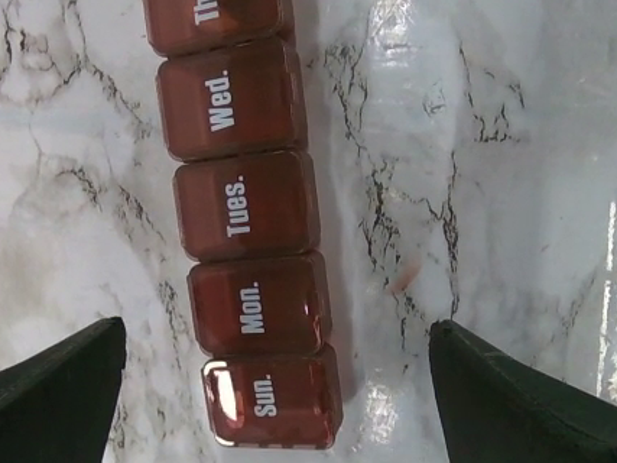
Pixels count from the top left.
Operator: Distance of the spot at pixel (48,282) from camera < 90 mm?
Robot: No
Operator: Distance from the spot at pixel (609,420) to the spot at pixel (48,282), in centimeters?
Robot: Looks like 19.0 cm.
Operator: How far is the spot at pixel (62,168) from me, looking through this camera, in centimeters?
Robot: 20.0 cm from the camera.
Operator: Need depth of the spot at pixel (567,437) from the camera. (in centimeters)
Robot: I'd estimate 7.5 cm.
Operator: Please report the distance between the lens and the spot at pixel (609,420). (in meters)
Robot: It's roughly 0.082 m from the lens.
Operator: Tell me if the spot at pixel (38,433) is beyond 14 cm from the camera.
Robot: No
